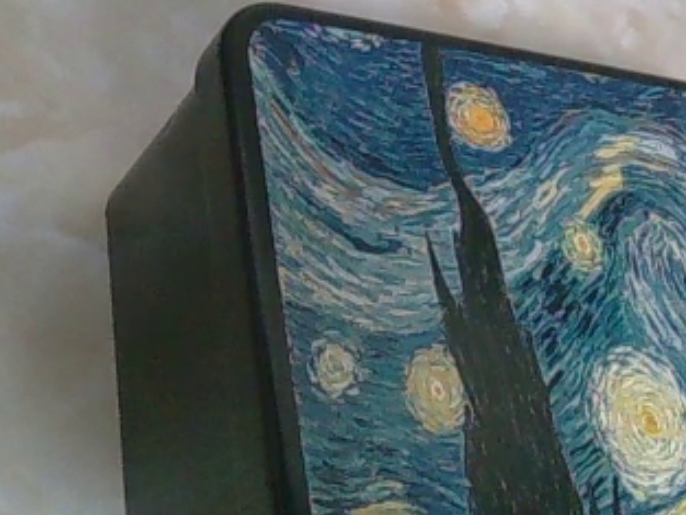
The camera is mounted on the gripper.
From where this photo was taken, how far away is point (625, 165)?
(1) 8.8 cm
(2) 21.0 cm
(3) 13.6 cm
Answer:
2
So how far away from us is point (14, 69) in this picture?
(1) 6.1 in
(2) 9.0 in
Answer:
2
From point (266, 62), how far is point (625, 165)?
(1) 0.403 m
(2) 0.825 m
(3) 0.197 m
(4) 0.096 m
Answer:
4
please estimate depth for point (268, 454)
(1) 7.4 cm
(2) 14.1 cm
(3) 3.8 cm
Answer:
2
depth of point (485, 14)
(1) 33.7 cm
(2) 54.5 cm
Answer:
1
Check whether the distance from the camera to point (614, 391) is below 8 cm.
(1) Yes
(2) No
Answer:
2
